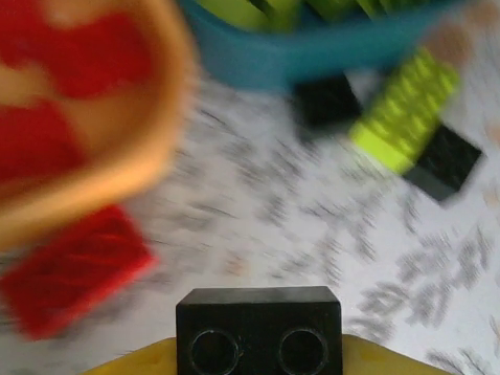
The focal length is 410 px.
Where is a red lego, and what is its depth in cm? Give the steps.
Position in the image: (73, 269)
Opposite edges: (10, 315), (136, 227)
Apparent size = sqrt((136 - 10)^2 + (315 - 227)^2) = 154 px
Actual size: about 6.5 cm
Depth = focal length * actual size / apparent size = 410 * 6.5 / 154 = 17.3 cm
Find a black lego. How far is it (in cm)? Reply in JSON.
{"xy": [260, 372], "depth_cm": 7.4}
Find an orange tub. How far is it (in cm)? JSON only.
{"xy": [162, 114], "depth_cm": 15.9}
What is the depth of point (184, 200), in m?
0.217
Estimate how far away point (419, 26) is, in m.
0.192
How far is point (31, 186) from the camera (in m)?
0.207
